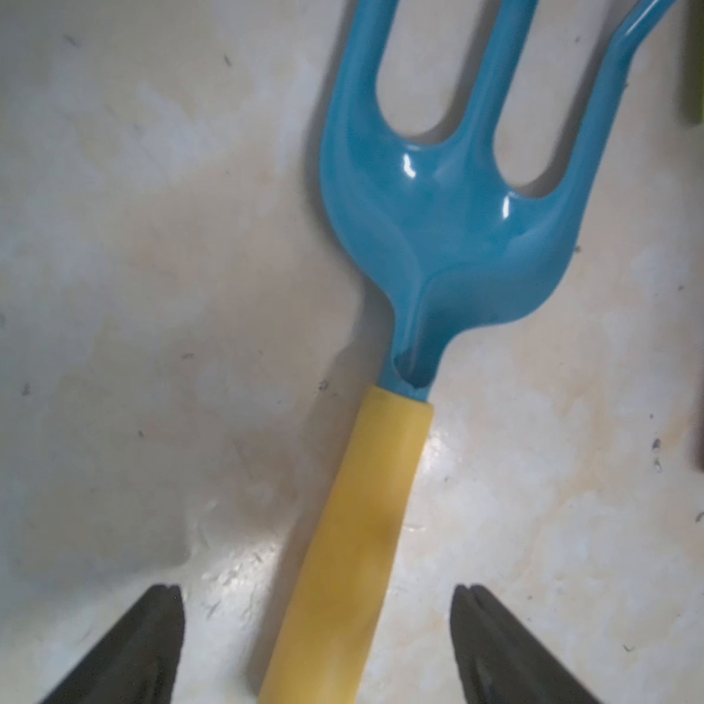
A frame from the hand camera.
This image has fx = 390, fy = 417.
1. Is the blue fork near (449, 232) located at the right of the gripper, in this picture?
Yes
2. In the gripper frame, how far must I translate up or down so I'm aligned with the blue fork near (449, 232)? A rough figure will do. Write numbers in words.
Up seven centimetres
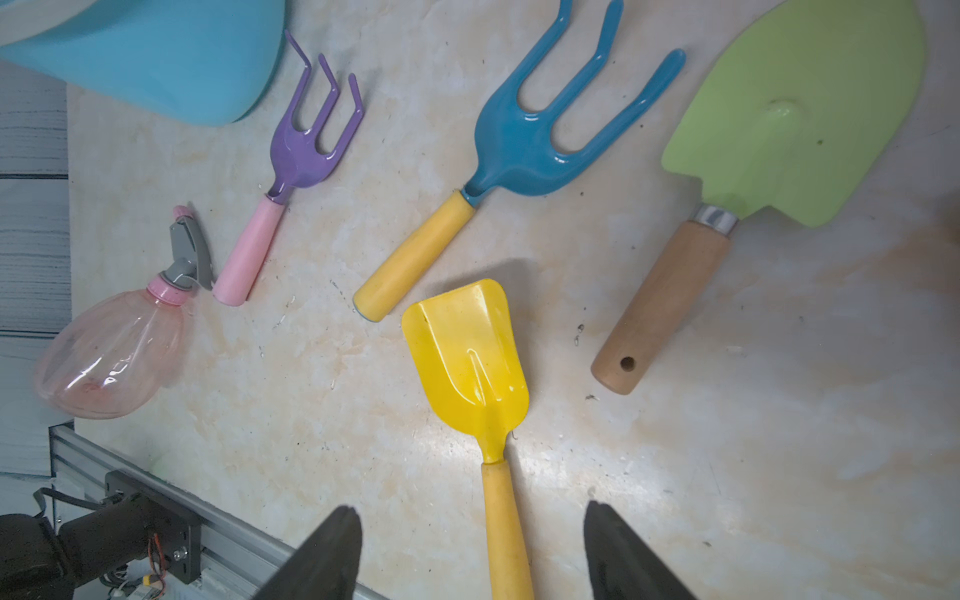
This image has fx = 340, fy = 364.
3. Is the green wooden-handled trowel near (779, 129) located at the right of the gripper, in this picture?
Yes
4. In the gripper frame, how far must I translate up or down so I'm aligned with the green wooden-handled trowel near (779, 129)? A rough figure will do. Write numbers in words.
Up nine centimetres
